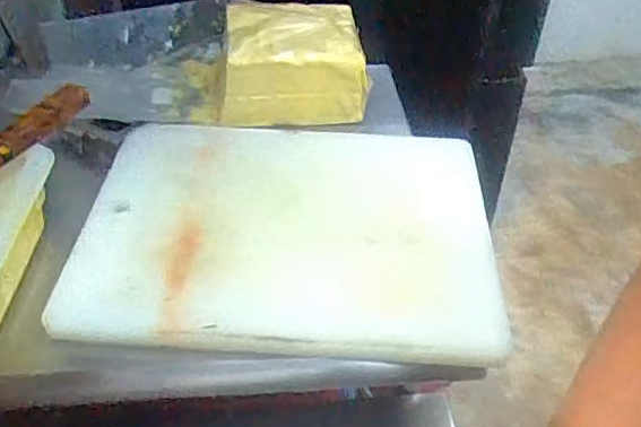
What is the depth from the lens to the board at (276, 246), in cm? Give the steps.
Opposite edges: (49, 297), (509, 324)
Physical span parallel to the image plane ≈ 46.4 cm
Span in the image = sqrt((509 - 49)^2 + (324 - 297)^2) = 461 px
Focal length ≈ 660 px
Depth = focal length * physical span / span in the image = 660 * 46.4 / 461 = 66.4 cm
